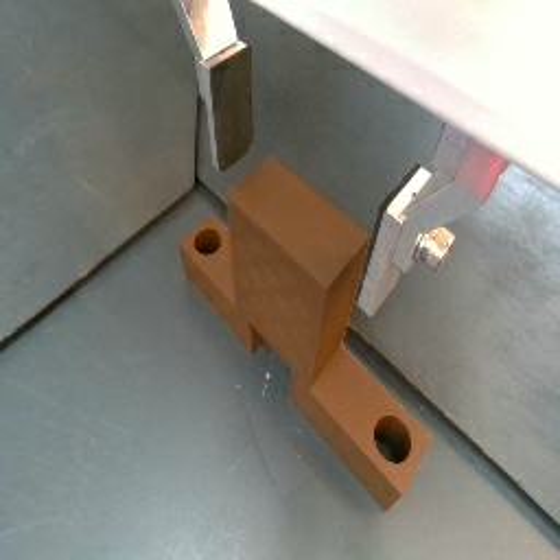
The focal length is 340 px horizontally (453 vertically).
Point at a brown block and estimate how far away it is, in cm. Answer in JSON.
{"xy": [298, 259], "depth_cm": 14.2}
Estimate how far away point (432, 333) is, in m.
0.214
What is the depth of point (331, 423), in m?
0.188
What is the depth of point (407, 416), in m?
0.184
